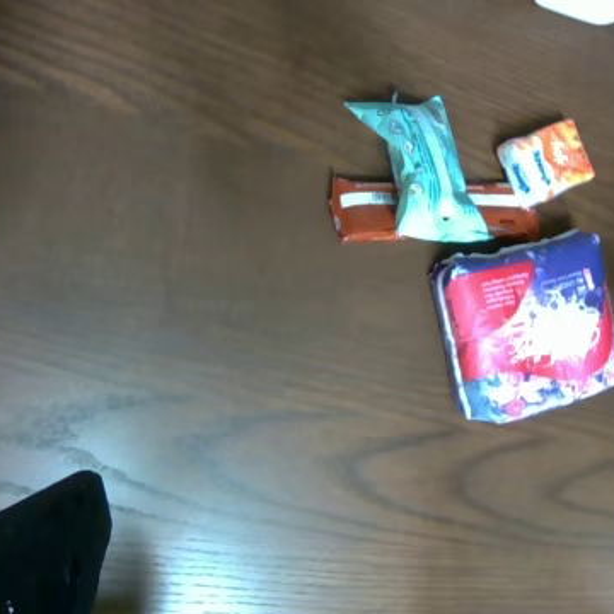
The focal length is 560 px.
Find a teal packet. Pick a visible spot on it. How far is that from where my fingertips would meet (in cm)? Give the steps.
Where the fingertips would meet: at (362, 504), depth ≈ 9.5 cm
Teal packet: at (440, 215), depth ≈ 37.8 cm
Forward = object depth − fingertip depth = 37.8 − 9.5 = 28.3 cm
Right of the fingertips ≈ 5.1 cm
Down from the fingertips ≈ -9.7 cm
Distance = √(forward² + right² + down²) = √(28.3² + 5.1² + (-9.7)²) = 30.3 cm
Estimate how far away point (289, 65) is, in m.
0.404
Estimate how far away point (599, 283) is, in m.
0.425
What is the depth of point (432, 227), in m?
0.382
